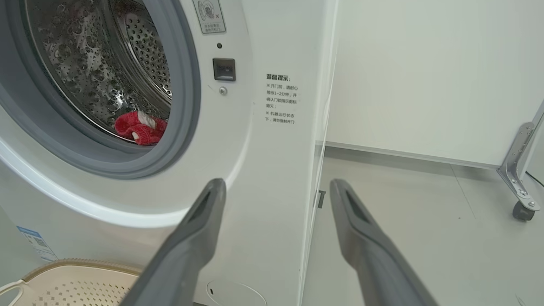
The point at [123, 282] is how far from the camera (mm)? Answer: 415 mm
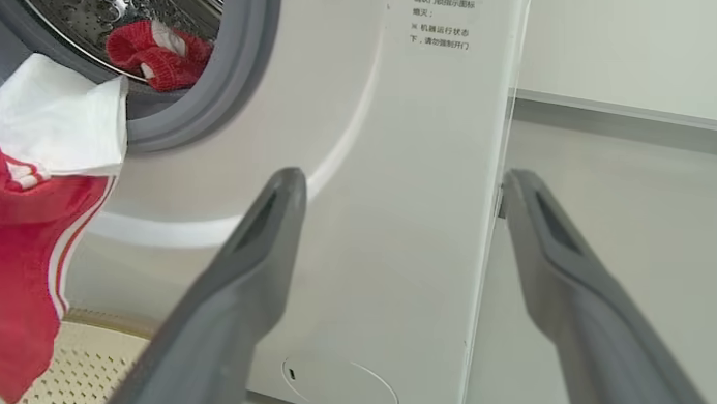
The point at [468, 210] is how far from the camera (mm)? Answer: 281 mm
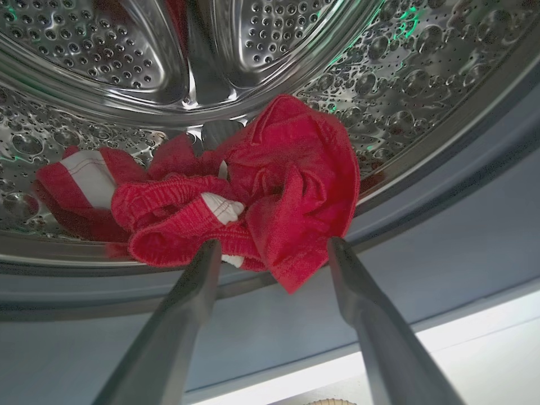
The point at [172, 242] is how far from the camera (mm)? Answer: 132 mm
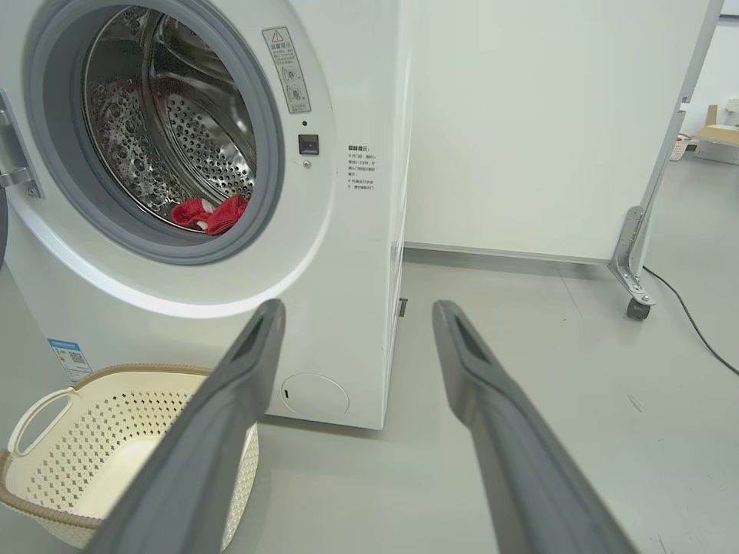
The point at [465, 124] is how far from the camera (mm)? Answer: 872 mm
